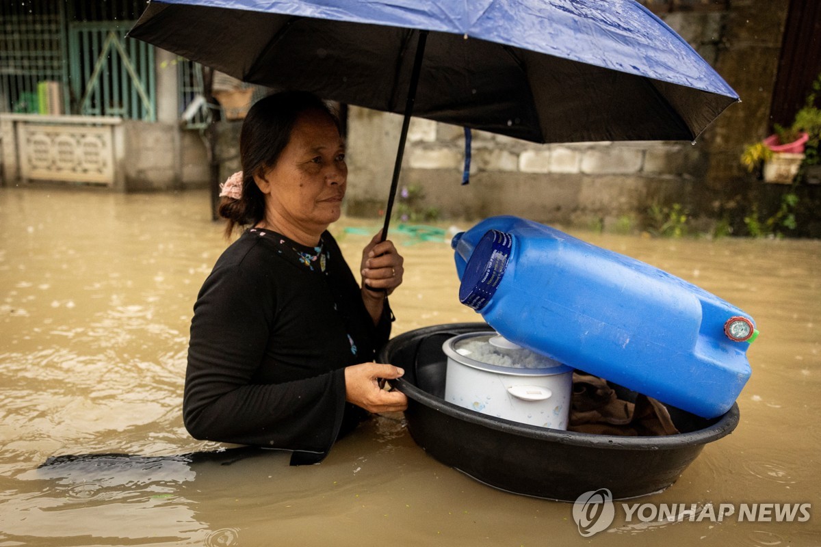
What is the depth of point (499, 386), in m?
1.790
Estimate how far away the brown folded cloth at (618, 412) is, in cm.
208.0
